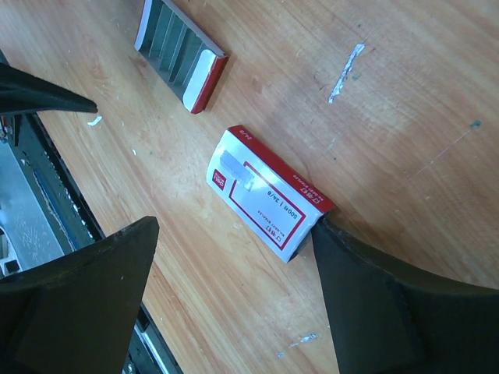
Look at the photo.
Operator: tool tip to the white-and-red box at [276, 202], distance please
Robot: ~24 mm
